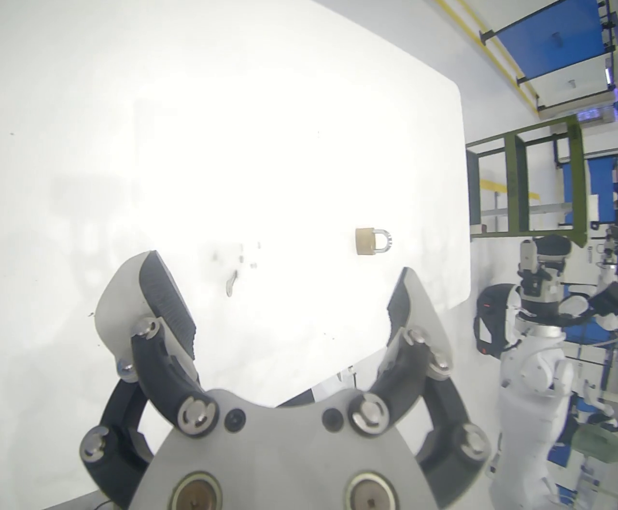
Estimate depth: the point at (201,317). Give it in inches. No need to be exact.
Roughly 10 inches
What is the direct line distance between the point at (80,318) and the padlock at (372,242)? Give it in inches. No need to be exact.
Roughly 15 inches
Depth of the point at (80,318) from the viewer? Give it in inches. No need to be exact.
Roughly 8 inches
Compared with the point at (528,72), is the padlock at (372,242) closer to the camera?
Yes
